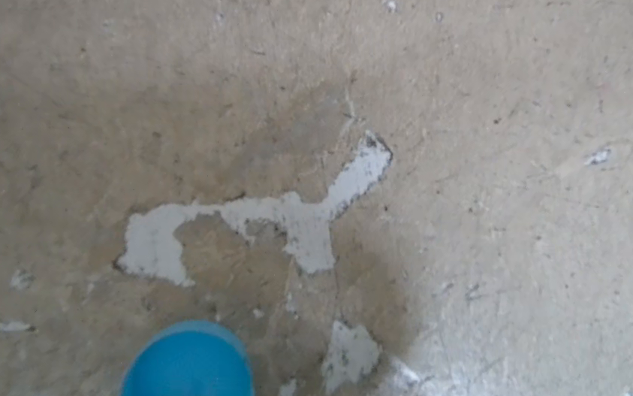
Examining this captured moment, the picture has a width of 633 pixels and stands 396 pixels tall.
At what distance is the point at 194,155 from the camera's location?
11.3 cm

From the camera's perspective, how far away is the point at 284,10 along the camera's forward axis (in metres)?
0.11

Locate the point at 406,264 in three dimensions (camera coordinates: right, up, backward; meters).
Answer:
(0.022, -0.014, -0.120)

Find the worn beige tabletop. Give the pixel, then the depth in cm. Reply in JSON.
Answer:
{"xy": [579, 16], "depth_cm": 12.3}

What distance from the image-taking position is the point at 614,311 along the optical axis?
129 millimetres

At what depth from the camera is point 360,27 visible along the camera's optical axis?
0.379ft

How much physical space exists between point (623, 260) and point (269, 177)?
9.4cm

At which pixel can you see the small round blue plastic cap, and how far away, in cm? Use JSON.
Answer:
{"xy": [183, 389], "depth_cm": 10.6}

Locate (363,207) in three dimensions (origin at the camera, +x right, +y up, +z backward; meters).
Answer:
(0.011, -0.001, -0.118)

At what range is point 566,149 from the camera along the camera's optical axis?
0.12 metres

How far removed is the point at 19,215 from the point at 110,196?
0.02m

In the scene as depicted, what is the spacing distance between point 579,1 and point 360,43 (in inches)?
2.37

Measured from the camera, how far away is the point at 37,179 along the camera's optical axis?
10.9 centimetres

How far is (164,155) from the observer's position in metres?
0.11

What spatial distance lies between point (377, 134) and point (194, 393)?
0.06m

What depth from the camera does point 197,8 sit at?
0.363ft
